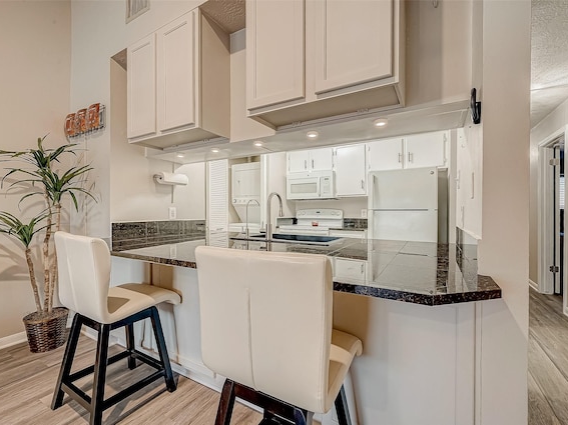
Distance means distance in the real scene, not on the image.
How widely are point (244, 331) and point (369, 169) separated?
3.18 metres

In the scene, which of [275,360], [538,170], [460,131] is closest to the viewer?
[275,360]

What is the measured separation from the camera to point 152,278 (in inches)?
78.0

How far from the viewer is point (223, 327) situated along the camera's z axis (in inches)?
35.4

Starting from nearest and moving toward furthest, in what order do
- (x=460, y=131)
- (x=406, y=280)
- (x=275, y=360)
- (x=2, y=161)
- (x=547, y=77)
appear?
1. (x=275, y=360)
2. (x=406, y=280)
3. (x=460, y=131)
4. (x=2, y=161)
5. (x=547, y=77)

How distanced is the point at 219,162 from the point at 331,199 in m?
1.88

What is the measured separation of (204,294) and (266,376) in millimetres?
326

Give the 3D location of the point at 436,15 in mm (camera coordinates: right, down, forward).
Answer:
(742, -967, 1367)

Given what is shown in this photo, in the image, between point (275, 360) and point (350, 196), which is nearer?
point (275, 360)

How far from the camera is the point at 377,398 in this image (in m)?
1.23

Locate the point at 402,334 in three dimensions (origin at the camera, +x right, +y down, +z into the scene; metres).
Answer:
(0.49, 0.51, 1.17)

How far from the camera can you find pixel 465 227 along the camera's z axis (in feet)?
5.15

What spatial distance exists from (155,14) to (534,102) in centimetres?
414

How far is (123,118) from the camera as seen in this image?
7.68 ft

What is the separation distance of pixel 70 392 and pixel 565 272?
461cm

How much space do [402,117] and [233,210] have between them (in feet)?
7.47

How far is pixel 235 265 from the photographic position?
84cm

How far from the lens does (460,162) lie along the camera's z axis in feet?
5.84

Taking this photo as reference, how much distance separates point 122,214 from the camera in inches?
89.1

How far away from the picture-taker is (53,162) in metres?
2.57

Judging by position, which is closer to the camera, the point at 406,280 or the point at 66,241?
the point at 406,280

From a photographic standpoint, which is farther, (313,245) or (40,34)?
(40,34)

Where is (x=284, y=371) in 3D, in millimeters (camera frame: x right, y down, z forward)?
(-2, 469, 808)
